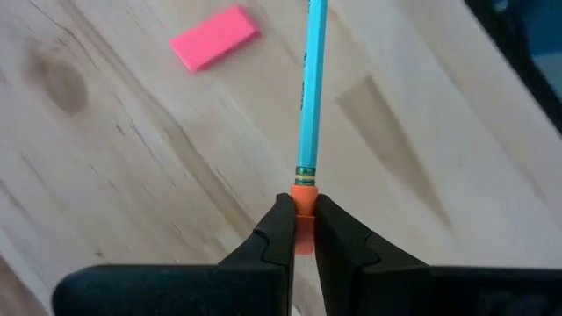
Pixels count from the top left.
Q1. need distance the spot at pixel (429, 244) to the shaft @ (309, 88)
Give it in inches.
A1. approximately 5.8 in

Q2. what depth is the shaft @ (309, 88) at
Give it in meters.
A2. approximately 0.102 m

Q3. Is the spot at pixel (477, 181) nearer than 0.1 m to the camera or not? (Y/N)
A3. N

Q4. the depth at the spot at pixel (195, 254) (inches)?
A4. approximately 6.1 in

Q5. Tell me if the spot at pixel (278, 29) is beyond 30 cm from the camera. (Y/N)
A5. N

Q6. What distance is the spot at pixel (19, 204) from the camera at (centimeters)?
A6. approximately 13.8 cm

